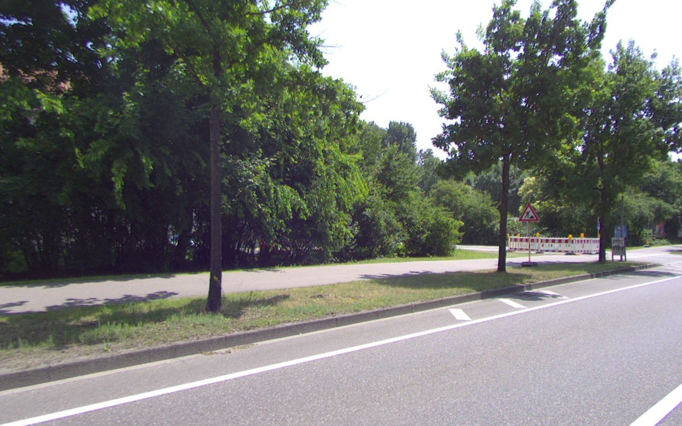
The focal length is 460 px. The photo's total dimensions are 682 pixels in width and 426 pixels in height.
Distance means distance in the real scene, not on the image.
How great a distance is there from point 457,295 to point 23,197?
10231 mm

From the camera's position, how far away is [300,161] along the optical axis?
18048 mm

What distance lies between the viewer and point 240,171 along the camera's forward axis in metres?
13.4

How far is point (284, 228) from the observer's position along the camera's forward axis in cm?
1544

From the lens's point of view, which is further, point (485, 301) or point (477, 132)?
point (477, 132)

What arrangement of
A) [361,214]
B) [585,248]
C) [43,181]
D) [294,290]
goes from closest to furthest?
1. [294,290]
2. [43,181]
3. [361,214]
4. [585,248]

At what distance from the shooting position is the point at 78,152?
11.2 metres

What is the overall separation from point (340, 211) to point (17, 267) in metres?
12.3

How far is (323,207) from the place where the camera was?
18393 mm

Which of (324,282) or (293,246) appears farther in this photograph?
(293,246)

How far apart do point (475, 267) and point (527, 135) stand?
5.16 meters

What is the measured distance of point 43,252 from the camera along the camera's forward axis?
1522 cm

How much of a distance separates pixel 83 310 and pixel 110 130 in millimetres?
6049

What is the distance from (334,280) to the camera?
11.4 m

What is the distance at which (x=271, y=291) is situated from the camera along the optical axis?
9.27m

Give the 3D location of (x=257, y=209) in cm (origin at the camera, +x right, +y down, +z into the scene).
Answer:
(-318, -13, 1713)

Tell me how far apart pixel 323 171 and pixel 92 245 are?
26.8 ft

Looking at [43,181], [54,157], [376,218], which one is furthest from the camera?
[376,218]

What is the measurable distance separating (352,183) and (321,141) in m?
3.20

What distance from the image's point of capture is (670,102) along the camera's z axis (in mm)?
20277

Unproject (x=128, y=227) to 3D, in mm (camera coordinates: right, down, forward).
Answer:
(-7045, 450, 14615)

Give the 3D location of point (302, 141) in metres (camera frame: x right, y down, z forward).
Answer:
(-1.58, -2.79, 18.59)

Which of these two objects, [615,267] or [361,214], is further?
[361,214]
